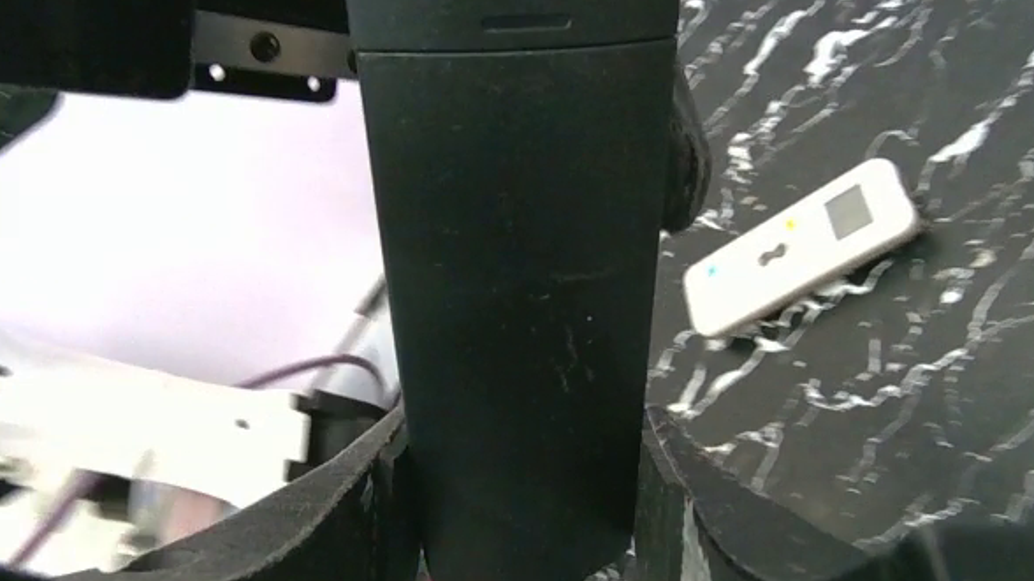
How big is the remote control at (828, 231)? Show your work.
Actual size: about 13.3 cm
Opposite edges: (687, 305), (906, 191)
Apparent size = sqrt((906 - 687)^2 + (305 - 191)^2) = 247 px
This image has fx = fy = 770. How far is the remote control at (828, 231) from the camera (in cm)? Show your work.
Distance = focal length * actual size / apparent size = 770 * 13.3 / 247 = 41.5 cm
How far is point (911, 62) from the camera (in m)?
0.43
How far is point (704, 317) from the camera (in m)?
0.44
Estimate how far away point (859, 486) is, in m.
0.36
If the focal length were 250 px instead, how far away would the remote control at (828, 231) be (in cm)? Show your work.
Distance = focal length * actual size / apparent size = 250 * 13.3 / 247 = 13.5 cm
